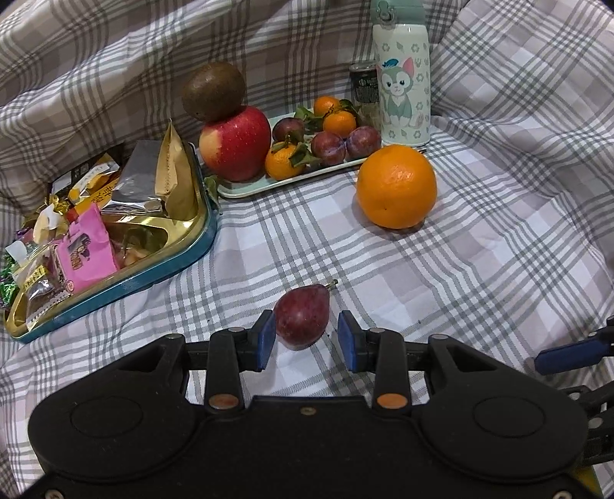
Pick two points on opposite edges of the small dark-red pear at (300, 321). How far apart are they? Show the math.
True size ≈ 4.3 cm
Opposite edges: (298, 349), (303, 286)
Apparent size = √((303 − 298)² + (349 − 286)²) = 63 px
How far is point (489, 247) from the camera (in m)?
0.22
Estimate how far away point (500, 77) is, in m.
0.24
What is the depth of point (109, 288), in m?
0.20
